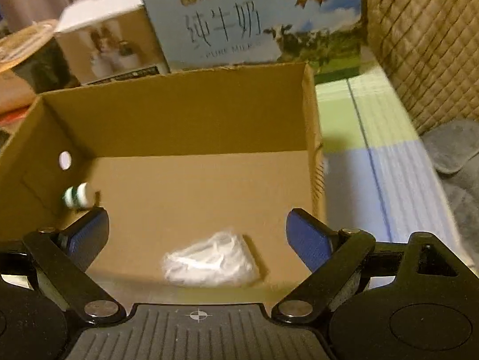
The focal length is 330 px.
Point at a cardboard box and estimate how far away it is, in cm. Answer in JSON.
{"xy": [190, 155], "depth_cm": 43.4}
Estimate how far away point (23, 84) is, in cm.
42.3
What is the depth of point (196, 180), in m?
0.403
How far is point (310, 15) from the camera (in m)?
0.387
